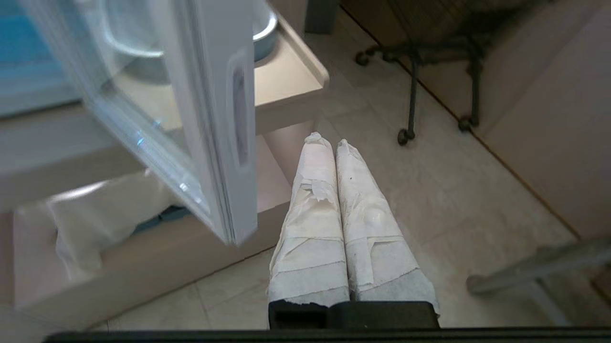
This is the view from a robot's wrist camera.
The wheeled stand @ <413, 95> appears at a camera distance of 170 centimeters.
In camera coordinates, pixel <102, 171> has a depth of 56 centimeters.
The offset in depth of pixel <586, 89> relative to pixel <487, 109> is -44 centimeters.
